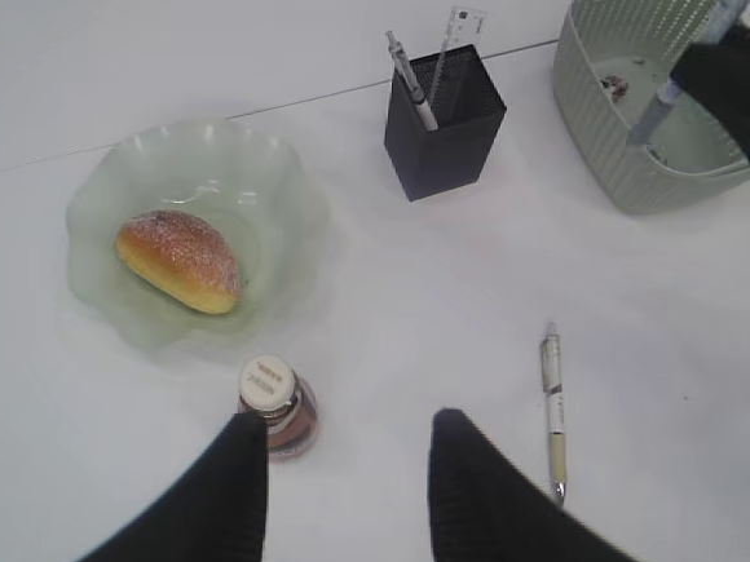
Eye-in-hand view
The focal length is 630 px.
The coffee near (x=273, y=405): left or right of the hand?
Left!

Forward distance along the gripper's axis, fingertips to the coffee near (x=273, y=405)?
21.7 centimeters forward.

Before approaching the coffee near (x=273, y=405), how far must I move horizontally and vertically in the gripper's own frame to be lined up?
4.0 centimeters left / 12.1 centimeters down.

